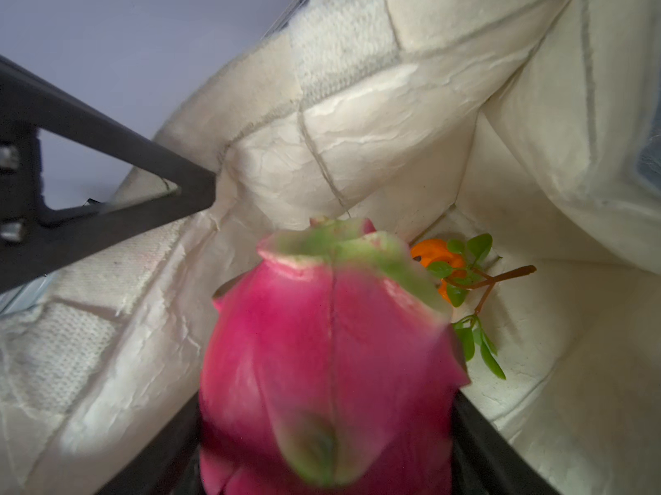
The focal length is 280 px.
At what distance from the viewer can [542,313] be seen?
22.5cm

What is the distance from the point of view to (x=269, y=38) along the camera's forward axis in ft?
0.348

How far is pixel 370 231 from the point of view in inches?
3.37

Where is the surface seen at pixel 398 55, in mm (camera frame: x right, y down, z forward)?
(24, -64, 97)

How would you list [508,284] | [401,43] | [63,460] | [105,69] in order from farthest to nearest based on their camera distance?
[105,69] > [508,284] > [63,460] > [401,43]

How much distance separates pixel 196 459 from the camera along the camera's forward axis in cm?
7.5

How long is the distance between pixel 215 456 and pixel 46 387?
0.299 feet

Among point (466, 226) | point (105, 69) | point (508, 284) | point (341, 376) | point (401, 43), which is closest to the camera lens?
point (341, 376)

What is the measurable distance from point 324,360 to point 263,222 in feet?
0.389

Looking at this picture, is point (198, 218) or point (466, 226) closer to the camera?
point (198, 218)

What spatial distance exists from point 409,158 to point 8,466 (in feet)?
0.703

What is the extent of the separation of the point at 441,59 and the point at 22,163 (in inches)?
5.61

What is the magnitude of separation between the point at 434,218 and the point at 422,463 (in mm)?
266

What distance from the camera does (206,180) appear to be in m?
0.125

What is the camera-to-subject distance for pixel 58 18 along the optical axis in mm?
315

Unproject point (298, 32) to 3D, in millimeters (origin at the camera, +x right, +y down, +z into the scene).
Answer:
(-12, -76, 101)

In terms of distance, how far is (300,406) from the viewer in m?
0.063

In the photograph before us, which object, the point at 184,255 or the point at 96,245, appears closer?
the point at 96,245

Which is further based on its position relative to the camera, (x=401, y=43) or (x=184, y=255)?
(x=184, y=255)

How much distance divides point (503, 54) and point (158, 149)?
0.137 meters

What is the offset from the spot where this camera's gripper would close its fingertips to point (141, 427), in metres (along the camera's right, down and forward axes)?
(-0.085, 0.031, 0.035)

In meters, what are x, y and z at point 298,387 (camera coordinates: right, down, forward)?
(-0.007, 0.030, 0.064)

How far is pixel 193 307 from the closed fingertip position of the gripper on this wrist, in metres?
0.083

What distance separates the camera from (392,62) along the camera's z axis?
0.099 metres

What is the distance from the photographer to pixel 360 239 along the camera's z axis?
3.14 inches

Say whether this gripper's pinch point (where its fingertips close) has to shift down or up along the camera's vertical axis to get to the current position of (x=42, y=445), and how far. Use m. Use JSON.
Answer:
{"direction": "down", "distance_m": 0.026}

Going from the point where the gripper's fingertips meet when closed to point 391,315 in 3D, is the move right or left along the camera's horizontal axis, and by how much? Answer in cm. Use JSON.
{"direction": "right", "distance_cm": 1.8}
